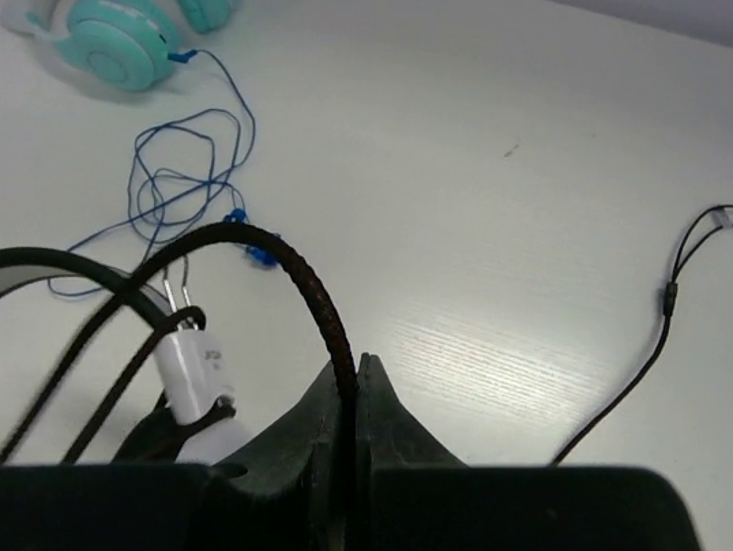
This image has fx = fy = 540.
camera depth of the spot at pixel 455,273: 0.445 m
which farther the spot at pixel 461,191 vs the spot at pixel 651,435: the spot at pixel 461,191
closer to camera (the spot at pixel 510,424 vs the spot at pixel 450,167): the spot at pixel 510,424
d(the spot at pixel 96,351, the spot at pixel 651,435): 0.433 m
